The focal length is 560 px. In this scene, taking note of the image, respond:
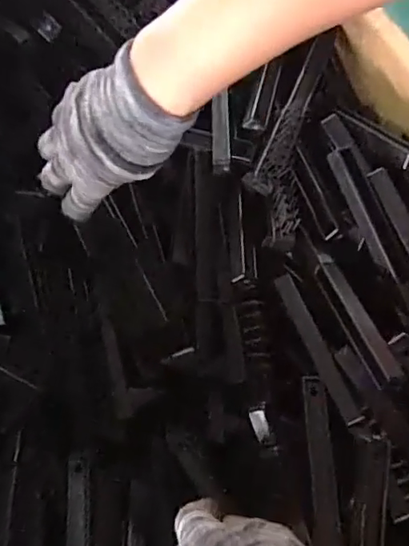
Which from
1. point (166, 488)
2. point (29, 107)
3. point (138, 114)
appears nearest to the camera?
point (138, 114)

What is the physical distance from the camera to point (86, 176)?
36.6cm

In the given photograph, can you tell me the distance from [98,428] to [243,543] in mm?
201

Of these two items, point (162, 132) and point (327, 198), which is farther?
point (327, 198)

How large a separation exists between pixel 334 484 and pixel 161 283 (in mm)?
197

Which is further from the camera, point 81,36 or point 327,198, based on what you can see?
point 81,36

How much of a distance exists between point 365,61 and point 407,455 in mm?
316

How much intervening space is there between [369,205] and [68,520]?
314mm

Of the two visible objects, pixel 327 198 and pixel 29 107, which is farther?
pixel 29 107

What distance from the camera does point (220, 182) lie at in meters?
0.441

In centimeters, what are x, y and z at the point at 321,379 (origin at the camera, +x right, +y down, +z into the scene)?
(8.2, 7.4, 38.5)

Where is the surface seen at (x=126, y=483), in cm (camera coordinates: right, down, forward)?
(-5.8, 15.7, 41.8)

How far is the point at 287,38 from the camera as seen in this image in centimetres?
30.1

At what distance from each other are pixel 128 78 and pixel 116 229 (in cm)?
15.9

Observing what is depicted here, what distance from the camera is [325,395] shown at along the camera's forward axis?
38.5 cm

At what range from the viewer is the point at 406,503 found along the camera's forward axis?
346mm

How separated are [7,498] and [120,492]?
79mm

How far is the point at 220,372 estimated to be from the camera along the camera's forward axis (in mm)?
425

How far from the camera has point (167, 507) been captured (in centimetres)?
41.0

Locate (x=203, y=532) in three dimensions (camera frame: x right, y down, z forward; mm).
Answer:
(0, 127, 273)

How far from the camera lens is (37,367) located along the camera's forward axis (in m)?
0.441

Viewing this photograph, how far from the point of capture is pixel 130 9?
49.6 cm

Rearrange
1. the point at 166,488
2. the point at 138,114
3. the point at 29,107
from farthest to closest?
the point at 29,107 → the point at 166,488 → the point at 138,114
